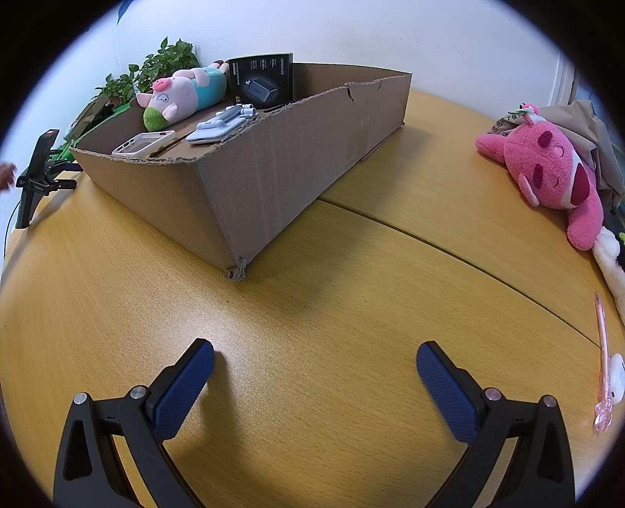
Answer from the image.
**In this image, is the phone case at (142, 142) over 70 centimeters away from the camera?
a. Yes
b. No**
b

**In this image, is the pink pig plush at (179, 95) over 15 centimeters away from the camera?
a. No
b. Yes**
b

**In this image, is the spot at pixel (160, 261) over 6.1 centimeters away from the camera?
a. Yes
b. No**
a

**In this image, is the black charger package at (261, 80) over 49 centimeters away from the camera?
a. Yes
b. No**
b

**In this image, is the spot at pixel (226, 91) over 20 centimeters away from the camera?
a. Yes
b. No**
a

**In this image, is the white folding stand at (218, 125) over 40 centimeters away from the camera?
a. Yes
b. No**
b

